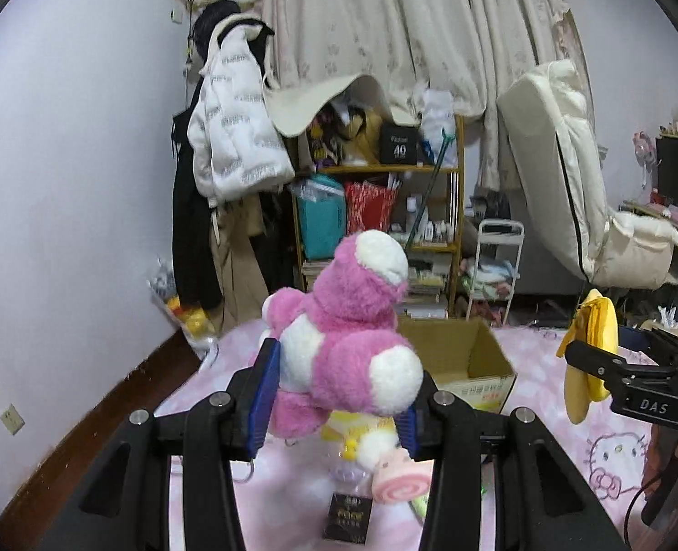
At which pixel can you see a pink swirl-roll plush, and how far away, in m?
[399,476], 0.232 m

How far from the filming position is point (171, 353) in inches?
44.62

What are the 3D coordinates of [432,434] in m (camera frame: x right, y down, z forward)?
(0.026, 0.043, 0.065)

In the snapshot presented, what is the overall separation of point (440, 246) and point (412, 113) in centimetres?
61.4

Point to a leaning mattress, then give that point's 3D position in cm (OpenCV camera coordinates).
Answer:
(558, 167), at (68.2, -32.8, 62.1)

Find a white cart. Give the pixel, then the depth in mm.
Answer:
(494, 258), 1124 mm

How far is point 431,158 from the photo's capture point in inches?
39.57

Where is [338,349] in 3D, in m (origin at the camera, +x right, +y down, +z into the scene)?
(0.000, 0.023, 0.086)

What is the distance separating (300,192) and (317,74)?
2.086 ft

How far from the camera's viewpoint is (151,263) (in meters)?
1.023

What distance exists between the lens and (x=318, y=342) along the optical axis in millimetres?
100

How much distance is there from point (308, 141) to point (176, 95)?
775 mm

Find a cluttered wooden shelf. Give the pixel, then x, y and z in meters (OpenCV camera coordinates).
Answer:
(380, 203), at (0.163, -0.282, 1.072)

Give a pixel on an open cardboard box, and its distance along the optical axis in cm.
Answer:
(463,358), 42.6 cm

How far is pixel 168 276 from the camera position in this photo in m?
1.004

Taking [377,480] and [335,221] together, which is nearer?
[377,480]

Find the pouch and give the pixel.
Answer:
[601,327]

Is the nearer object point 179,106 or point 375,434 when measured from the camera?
point 375,434

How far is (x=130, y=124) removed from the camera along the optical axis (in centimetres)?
79.9

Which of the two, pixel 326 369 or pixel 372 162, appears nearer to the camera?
pixel 326 369

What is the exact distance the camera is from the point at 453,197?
1.230 m

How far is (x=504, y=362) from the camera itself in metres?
0.311

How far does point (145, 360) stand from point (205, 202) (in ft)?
2.468
